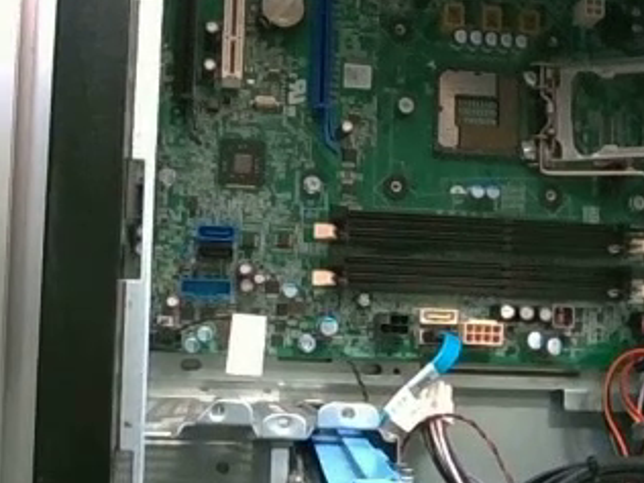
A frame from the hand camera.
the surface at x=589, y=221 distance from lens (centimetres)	38.6
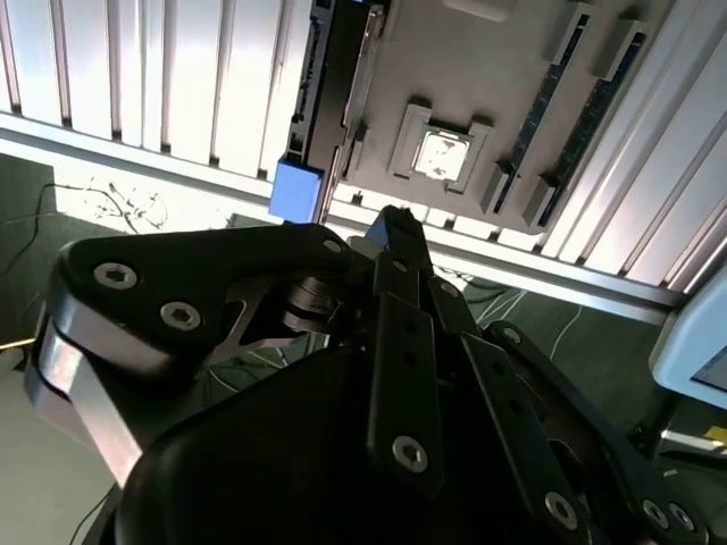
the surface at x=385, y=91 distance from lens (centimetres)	31.7
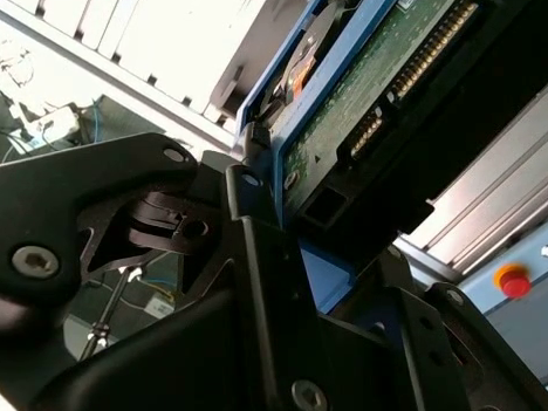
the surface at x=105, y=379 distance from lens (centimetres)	6.1
